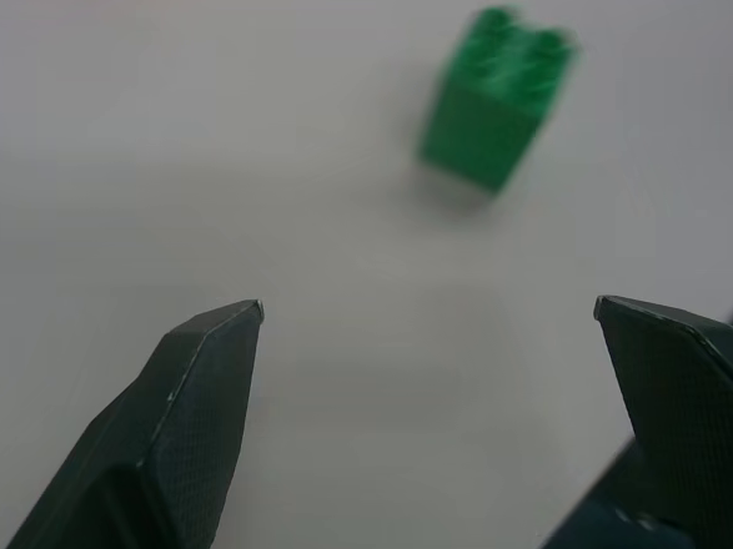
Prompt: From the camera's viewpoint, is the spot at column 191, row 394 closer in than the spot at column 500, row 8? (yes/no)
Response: yes

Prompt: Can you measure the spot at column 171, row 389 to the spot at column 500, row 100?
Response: 11.1 centimeters

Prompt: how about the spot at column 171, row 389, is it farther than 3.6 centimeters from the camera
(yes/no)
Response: yes

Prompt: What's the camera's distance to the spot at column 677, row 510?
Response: 7.2 centimeters

